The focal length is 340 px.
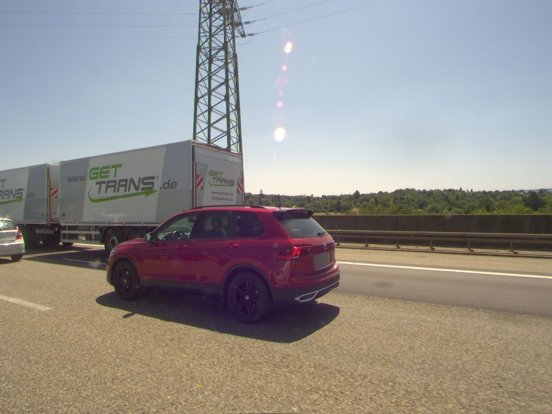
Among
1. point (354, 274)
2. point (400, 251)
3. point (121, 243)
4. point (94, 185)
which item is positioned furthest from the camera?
point (400, 251)

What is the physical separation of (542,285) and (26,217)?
18727mm

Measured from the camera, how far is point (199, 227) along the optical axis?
539 centimetres

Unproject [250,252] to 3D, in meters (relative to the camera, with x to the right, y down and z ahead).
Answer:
(-0.36, 0.61, 4.69)

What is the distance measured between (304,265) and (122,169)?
932cm

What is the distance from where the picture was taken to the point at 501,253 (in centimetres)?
1262

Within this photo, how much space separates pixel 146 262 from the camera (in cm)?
563

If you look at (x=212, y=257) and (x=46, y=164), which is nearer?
(x=212, y=257)

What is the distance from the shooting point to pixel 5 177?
16.1 metres

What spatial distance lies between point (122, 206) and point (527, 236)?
1424 cm

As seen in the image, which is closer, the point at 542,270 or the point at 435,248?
the point at 542,270

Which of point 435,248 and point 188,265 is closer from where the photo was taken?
point 188,265

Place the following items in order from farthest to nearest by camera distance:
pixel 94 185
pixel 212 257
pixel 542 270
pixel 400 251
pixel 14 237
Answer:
pixel 400 251 > pixel 94 185 > pixel 14 237 > pixel 542 270 > pixel 212 257

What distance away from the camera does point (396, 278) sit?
814 cm

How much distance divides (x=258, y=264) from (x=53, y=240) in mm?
17215

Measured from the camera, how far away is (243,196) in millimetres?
12112

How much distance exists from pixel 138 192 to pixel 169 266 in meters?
6.71

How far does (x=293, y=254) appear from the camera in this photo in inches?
175

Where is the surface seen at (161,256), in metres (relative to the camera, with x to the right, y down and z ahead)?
(-1.87, 0.78, 5.47)

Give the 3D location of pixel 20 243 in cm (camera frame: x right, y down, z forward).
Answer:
(-866, 120, 1118)

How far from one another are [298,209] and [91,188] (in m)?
10.2

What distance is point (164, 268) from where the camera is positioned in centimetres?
545

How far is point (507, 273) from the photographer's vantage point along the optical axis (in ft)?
29.0
